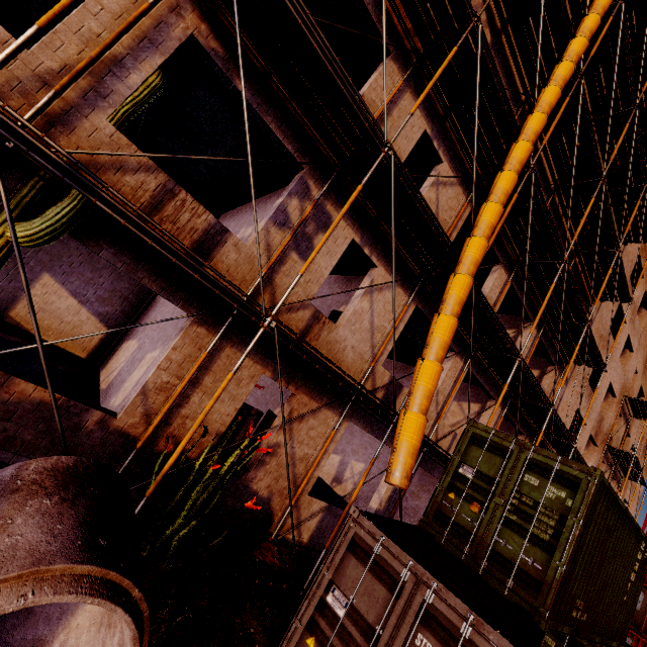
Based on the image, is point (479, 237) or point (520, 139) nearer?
point (479, 237)

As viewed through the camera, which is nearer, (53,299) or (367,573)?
(367,573)

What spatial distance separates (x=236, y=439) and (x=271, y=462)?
40.1 inches

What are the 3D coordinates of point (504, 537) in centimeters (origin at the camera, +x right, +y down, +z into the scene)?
(328, 386, 585)

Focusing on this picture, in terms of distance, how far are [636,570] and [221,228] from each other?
1232cm

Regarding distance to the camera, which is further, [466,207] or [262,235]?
[466,207]

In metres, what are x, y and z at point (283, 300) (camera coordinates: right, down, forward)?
(-0.66, -0.37, 5.33)

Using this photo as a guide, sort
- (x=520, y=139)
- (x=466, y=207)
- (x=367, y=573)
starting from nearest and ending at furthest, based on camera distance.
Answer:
(x=367, y=573)
(x=520, y=139)
(x=466, y=207)

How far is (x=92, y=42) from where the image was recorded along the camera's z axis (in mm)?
4883

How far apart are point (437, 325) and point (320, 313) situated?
2.86 metres

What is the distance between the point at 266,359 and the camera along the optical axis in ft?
23.8

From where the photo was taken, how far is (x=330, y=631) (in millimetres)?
4301

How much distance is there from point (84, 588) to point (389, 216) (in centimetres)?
794

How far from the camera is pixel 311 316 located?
7789 mm

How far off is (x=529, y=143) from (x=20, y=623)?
10848 mm

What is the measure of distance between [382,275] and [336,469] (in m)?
12.5

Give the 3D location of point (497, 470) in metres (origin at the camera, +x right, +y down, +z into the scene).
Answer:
(3.52, 2.97, 6.53)

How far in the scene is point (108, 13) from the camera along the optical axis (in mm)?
4938

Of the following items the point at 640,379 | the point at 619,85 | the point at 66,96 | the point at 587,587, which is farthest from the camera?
the point at 640,379

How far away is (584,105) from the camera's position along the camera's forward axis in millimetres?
10508

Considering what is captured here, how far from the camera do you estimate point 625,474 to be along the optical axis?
26.5 meters

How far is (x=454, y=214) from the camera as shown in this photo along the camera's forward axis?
10.3m

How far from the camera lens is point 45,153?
3.50 metres
